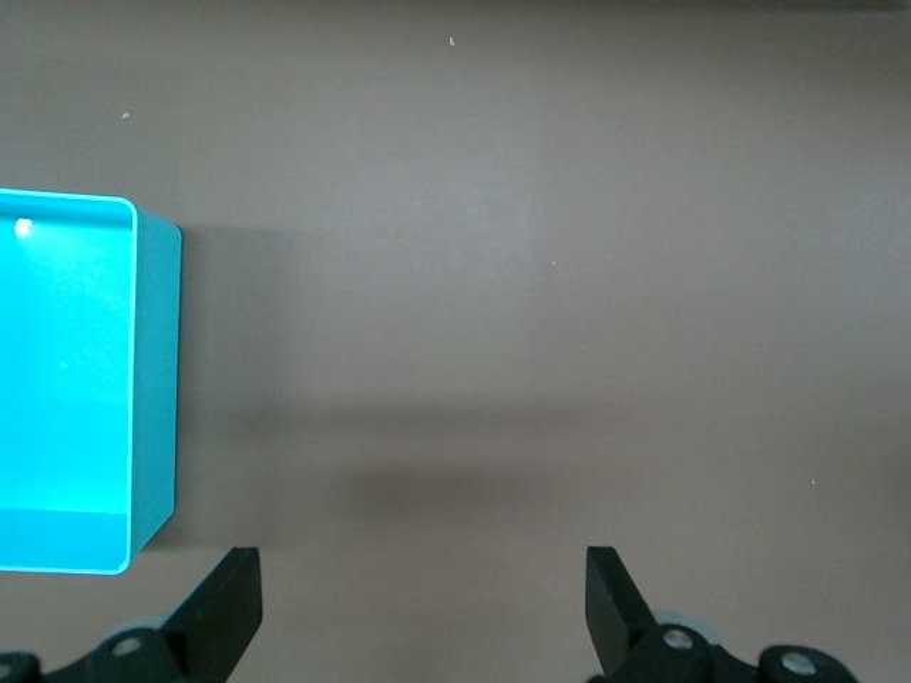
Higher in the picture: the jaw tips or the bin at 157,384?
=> The bin at 157,384
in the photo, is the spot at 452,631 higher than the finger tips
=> No
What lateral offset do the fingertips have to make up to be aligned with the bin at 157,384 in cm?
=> Left: 26.8 centimeters
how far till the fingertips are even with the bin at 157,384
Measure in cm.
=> 34.0 centimeters
